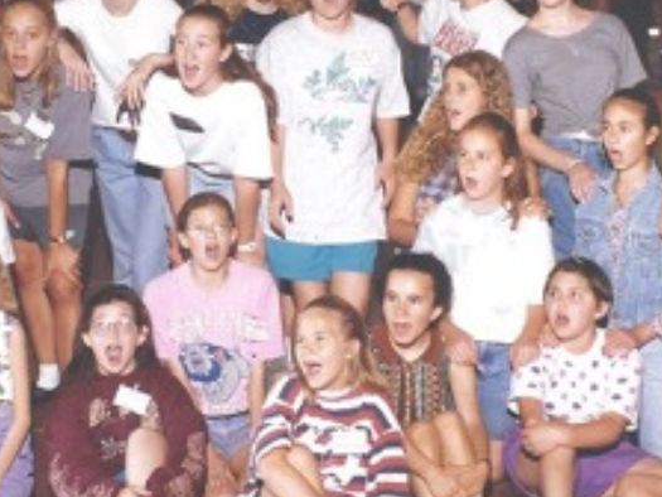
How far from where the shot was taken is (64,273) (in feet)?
19.5

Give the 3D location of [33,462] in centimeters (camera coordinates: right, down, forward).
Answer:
(-79, 57, 546)

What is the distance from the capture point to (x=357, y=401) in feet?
15.1

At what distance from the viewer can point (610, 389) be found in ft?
16.4

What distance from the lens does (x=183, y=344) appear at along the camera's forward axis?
16.7 ft

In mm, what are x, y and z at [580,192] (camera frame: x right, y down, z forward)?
(658, -148, 5436)

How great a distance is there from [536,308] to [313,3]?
107 cm

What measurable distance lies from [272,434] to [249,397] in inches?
22.6

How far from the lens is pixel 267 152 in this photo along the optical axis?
5.53 m

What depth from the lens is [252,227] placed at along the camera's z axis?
552cm

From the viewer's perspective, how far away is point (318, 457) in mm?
4606

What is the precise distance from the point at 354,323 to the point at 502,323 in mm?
786

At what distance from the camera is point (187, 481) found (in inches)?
189

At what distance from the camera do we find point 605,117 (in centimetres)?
521

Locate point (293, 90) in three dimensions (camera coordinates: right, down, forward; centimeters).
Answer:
(-10, -43, 557)

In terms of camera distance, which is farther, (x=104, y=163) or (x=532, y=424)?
(x=104, y=163)

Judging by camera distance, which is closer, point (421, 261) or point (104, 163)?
point (421, 261)

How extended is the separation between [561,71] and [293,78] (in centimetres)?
73

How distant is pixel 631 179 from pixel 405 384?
0.87 metres

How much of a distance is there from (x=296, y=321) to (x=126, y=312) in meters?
0.45
